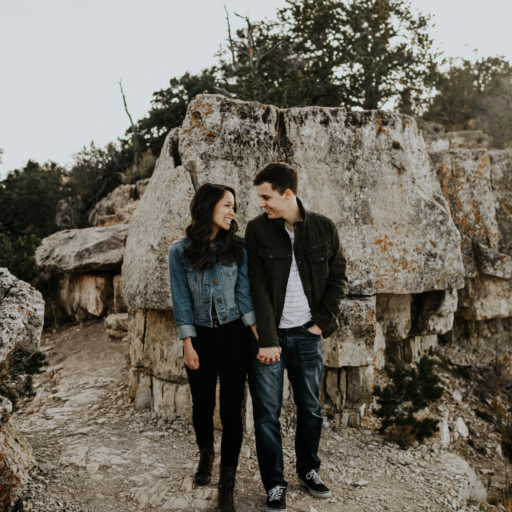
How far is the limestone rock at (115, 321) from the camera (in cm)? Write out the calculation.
Edge pixels: (105, 321), (127, 321)
Real size ≈ 36.6 cm
Size in the image = 127 − 105 = 22 px
Focal length ≈ 450 px
Depth = focal length × real size ÷ size in the image = 450 × 36.6 ÷ 22 = 748.6 cm
